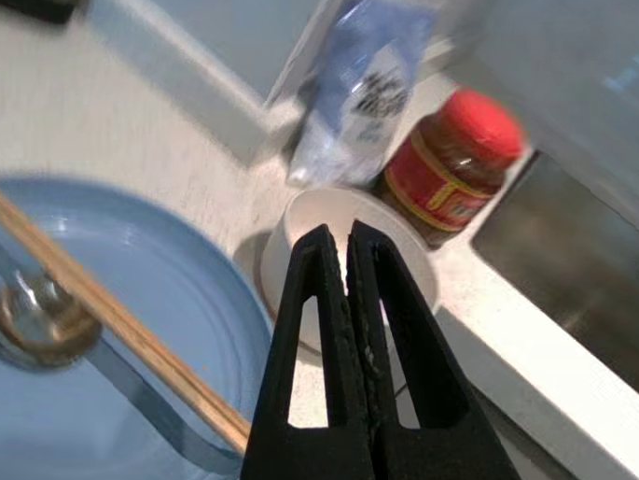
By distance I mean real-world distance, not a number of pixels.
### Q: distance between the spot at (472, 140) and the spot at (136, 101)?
roughly 10.1 in

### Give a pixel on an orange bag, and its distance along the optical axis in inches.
not found

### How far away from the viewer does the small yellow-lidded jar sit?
no small yellow-lidded jar in view

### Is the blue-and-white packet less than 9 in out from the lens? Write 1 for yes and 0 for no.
0

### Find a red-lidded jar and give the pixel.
(456, 160)

